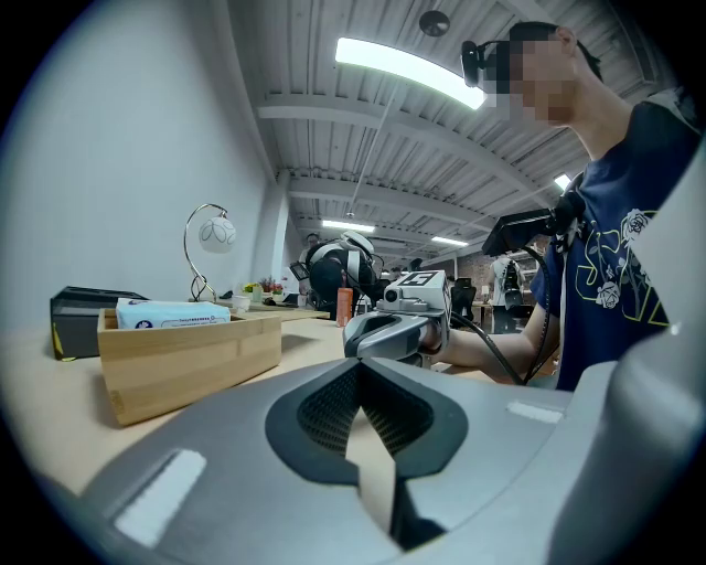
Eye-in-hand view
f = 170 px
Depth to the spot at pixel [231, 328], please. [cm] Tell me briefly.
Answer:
It's about 16 cm away.
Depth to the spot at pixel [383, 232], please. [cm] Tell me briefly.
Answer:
It's about 438 cm away.
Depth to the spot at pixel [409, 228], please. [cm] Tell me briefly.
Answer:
It's about 439 cm away.
